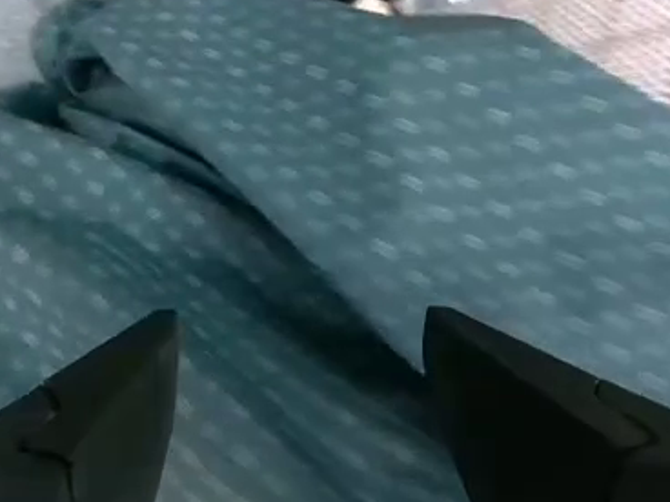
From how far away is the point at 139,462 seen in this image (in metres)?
0.080

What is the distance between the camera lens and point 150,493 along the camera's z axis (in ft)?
0.281

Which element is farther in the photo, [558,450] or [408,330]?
[408,330]

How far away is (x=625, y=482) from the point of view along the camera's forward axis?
0.061 metres

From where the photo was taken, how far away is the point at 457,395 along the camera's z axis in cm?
9.7

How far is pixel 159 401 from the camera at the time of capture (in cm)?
8.9

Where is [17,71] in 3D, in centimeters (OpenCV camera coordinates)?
(-12.7, -7.2, 22.2)

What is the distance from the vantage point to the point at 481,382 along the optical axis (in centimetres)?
8.9

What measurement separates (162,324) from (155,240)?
0.184ft

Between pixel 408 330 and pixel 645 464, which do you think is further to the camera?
pixel 408 330

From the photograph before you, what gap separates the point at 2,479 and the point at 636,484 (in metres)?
0.058

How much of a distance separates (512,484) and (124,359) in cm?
5.5

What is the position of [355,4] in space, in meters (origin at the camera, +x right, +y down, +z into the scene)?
(0.010, -0.130, 0.315)

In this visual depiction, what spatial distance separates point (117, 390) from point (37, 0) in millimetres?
214

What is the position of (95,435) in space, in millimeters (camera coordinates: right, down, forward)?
(-27, 21, 64)

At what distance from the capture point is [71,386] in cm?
7.2

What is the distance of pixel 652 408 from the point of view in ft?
0.240

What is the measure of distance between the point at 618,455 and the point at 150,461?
6.0 cm

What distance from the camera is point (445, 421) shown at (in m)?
0.102
